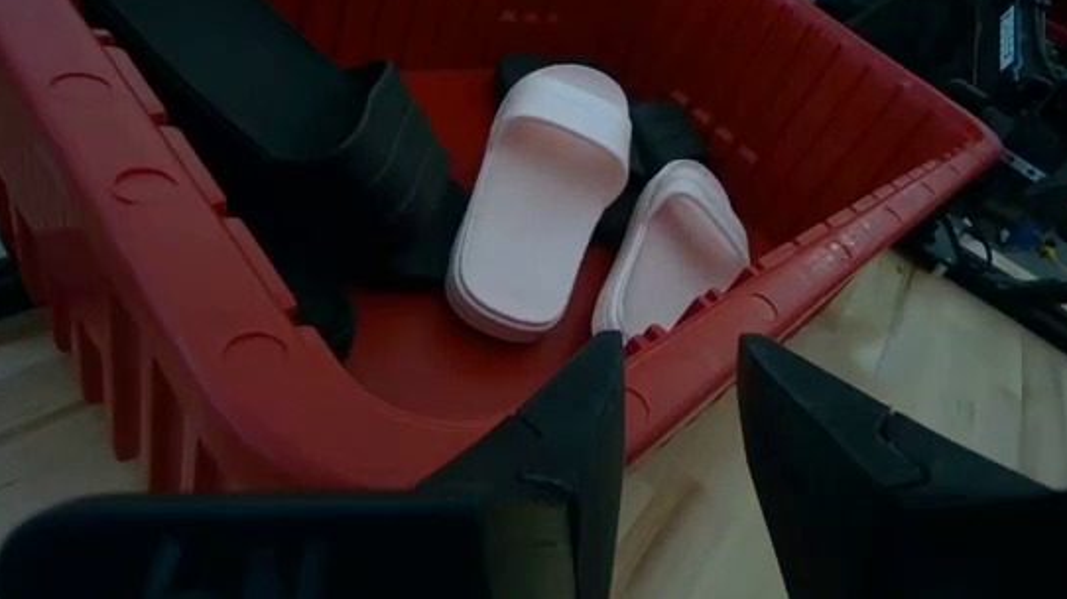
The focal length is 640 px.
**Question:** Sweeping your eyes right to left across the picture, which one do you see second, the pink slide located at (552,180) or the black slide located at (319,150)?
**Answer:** The black slide

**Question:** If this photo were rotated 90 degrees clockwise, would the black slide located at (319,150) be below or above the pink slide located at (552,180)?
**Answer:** Above

